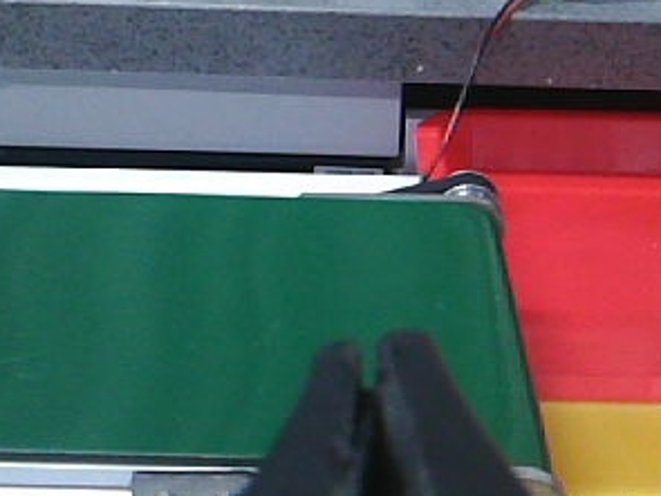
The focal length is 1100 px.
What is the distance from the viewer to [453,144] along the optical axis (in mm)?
577

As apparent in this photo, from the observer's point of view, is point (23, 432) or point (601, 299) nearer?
point (23, 432)

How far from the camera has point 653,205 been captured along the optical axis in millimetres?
569

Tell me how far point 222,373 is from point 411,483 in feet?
0.811

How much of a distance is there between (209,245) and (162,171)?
22.5cm

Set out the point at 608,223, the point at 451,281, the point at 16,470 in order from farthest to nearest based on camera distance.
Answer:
the point at 608,223
the point at 451,281
the point at 16,470

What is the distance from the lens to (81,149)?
0.615 metres

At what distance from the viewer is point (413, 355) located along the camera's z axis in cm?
10.8

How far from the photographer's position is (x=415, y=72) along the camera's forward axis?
565 millimetres

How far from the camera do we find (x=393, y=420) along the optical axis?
9.5 cm

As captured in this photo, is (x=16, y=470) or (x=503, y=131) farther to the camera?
(x=503, y=131)

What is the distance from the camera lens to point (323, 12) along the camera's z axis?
55.2cm

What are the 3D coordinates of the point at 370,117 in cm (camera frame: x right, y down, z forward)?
(2.2, -7.0, 59.3)

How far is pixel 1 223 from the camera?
407mm

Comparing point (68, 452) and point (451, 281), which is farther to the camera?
point (451, 281)

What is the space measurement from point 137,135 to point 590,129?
24.6 cm

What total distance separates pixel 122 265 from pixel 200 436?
0.311ft

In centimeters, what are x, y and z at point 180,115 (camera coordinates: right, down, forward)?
(-8.2, -7.2, 59.7)

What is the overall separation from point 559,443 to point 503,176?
0.234 m

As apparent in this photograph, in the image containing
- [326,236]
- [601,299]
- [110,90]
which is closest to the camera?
[326,236]

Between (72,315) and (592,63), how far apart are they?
0.316m

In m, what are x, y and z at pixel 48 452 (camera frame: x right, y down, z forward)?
(-0.074, 0.053, 0.301)

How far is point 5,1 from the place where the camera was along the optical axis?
0.556 meters
